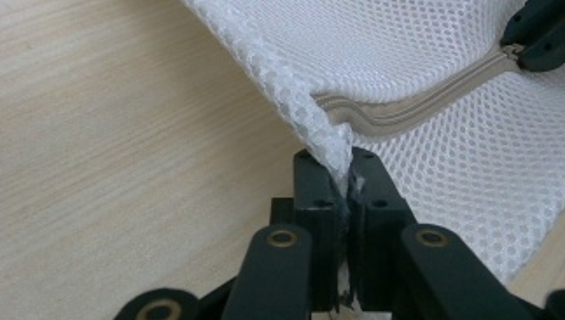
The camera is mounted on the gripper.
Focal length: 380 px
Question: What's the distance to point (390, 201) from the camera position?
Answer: 0.079 m

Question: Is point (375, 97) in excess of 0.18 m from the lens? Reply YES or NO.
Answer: NO

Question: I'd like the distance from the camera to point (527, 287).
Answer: 0.140 m

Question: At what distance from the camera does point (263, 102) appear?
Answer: 0.157 m

